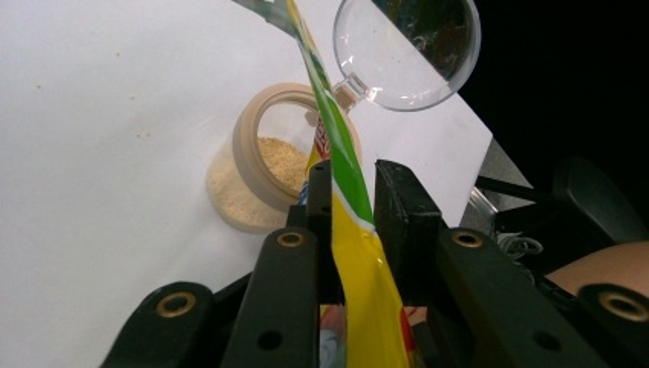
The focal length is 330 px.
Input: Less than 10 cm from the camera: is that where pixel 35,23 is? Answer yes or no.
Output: No
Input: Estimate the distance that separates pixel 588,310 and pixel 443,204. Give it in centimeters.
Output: 32.6
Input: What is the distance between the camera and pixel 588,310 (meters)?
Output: 0.062
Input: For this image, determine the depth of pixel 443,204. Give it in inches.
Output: 14.8
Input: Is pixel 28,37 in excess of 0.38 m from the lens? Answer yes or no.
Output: No
